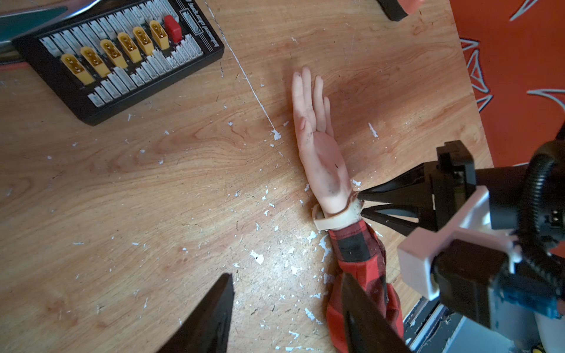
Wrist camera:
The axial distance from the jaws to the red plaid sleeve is 11.4 centimetres.
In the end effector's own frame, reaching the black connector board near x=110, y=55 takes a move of 14.7 centimetres to the left, 9.4 centimetres up and 12.6 centimetres forward.
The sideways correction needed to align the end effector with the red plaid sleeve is 9.2 centimetres to the right.
